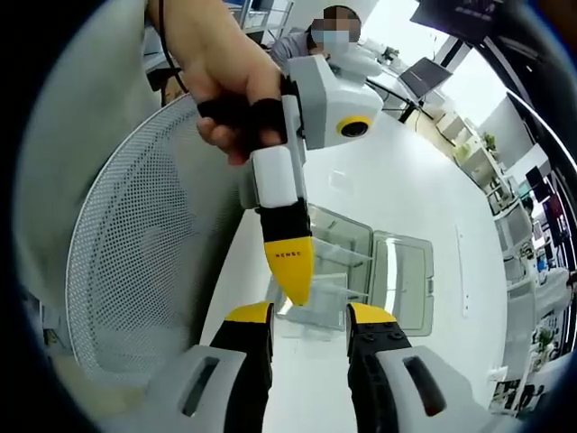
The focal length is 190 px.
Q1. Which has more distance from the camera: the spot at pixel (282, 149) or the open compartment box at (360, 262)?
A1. the open compartment box at (360, 262)

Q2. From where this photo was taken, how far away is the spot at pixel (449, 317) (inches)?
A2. 12.4 inches

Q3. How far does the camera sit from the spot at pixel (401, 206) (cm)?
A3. 41.2 centimeters

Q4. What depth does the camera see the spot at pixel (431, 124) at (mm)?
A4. 3214 millimeters

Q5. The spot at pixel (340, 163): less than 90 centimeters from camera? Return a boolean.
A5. true

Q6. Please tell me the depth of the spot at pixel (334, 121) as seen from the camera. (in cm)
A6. 12.0 centimeters

